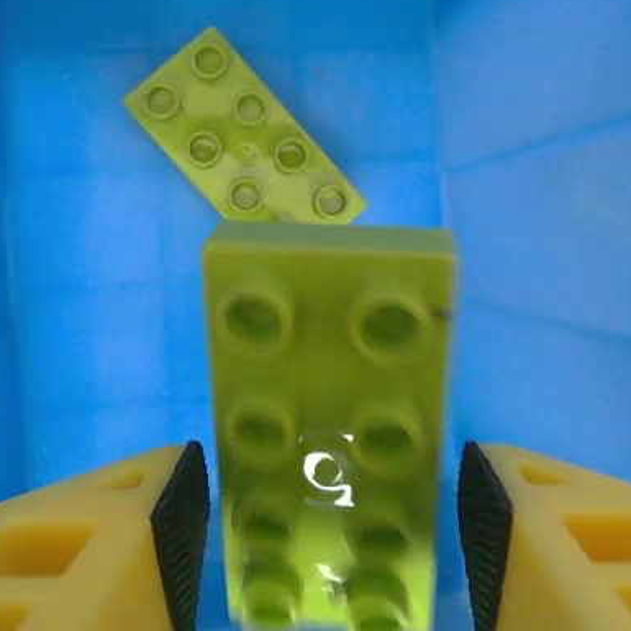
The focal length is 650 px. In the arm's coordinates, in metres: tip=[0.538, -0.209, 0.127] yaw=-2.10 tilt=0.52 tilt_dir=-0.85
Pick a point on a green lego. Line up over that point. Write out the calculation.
Green lego: pixel (330, 320)
Spot straight below the gripper: (332, 476)
Error right in the image: about -0.002 m
Error up in the image: about 0.024 m
Image right, in the arm's axes = (cos(yaw), sin(yaw)) = (cos(-2.10), sin(-2.10)) = (-0.505, -0.863)
Image up, in the arm's axes = (-sin(yaw), cos(yaw)) = (0.863, -0.505)
Move = error right * image right + error up * image up = -0.002 * (-0.505, -0.863) + 0.024 * (0.863, -0.505) = (0.022, -0.010) m
Target = tip + move = (0.538, -0.209) + (0.022, -0.010) = (0.560, -0.219) m
Distance to move = sqrt(0.022^2 + (-0.010)^2) = 0.024 m
Lined up before the move (within 0.02 m)? 0.024 >= 0.02, so no
